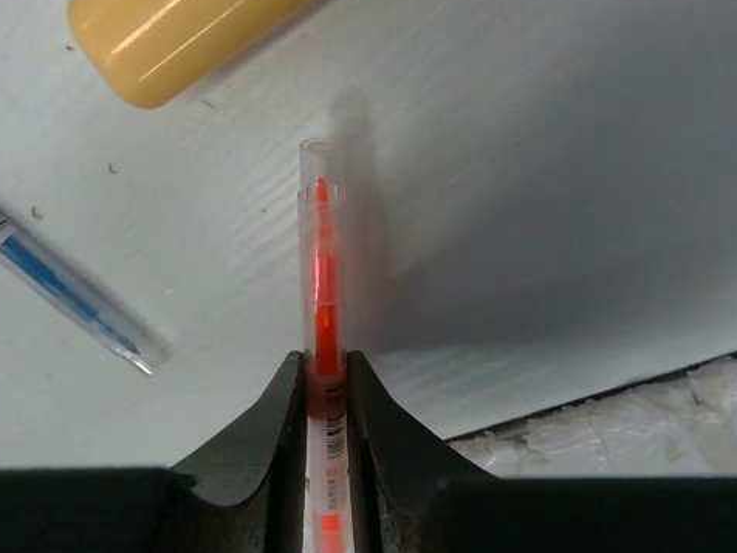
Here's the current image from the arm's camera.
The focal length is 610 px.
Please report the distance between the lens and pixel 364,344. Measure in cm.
15.3 cm

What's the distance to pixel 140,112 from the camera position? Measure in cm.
12.9 cm

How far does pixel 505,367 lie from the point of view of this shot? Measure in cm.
14.6 cm

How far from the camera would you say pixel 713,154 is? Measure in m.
0.107 m

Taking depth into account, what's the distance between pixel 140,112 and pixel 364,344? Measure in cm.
7.5 cm

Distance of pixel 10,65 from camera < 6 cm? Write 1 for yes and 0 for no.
0

